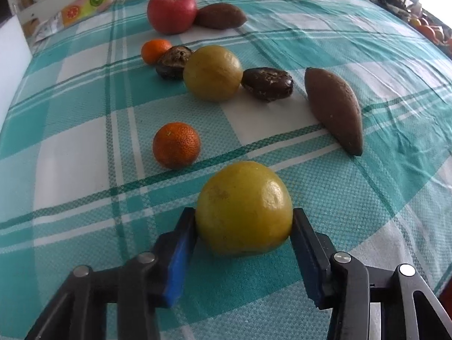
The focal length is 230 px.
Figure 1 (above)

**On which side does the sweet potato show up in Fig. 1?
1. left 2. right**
2.

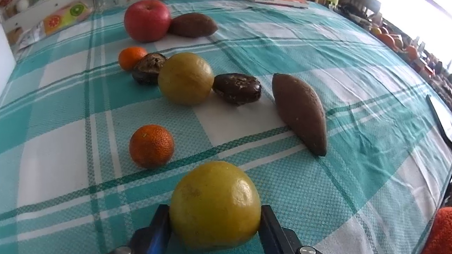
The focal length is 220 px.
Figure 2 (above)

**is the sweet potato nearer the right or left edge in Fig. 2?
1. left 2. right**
2.

